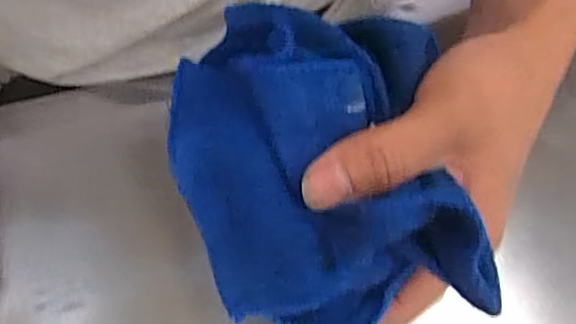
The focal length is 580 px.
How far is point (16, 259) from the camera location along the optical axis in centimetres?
30.6

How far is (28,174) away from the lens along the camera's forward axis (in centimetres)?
32.4

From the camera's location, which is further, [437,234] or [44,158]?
[44,158]

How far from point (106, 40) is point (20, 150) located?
0.264 ft

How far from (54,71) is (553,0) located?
277 millimetres

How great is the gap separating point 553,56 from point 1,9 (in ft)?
0.961

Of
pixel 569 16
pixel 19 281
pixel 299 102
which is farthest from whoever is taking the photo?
pixel 19 281

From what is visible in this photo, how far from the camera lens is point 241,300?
0.234 m

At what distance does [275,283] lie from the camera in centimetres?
22.5

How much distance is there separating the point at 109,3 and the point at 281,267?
184 millimetres

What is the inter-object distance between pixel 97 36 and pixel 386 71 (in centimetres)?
17.5

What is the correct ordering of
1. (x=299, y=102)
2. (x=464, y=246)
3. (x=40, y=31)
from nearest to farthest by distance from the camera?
(x=464, y=246) < (x=299, y=102) < (x=40, y=31)

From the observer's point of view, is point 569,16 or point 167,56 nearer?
point 569,16

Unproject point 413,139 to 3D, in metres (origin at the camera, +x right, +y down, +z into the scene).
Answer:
(0.045, -0.008, 0.211)

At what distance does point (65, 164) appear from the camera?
1.075 feet

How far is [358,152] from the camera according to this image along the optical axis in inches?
8.27

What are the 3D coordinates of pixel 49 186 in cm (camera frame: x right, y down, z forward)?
(-13.3, 1.4, 32.1)

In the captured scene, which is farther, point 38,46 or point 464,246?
point 38,46

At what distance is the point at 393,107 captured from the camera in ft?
0.781

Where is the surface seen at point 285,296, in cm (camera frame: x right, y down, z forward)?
(-0.1, 5.2, 22.5)

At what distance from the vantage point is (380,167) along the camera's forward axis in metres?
0.209

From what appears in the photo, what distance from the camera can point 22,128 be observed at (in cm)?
34.6

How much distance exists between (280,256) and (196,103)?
7.4 centimetres
